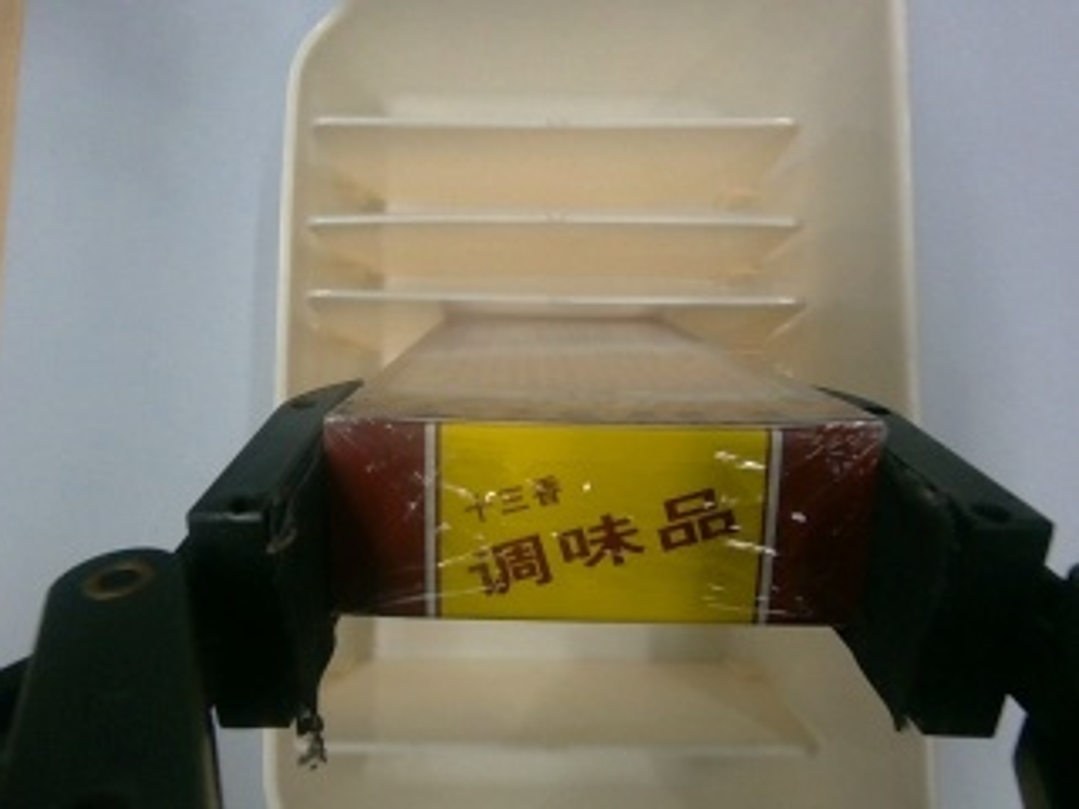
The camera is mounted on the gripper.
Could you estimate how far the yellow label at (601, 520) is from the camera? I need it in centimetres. about 7.9 centimetres
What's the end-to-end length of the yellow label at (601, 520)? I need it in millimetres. about 36 millimetres
